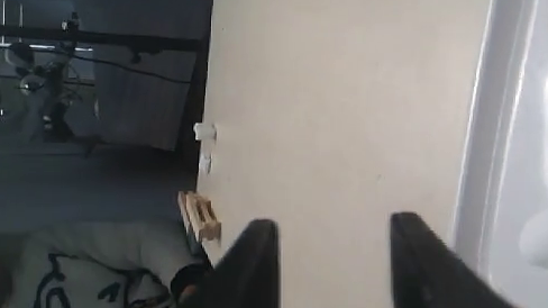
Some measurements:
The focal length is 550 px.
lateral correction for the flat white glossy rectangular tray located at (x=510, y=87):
7.7 cm to the right
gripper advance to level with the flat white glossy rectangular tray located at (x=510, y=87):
12.1 cm
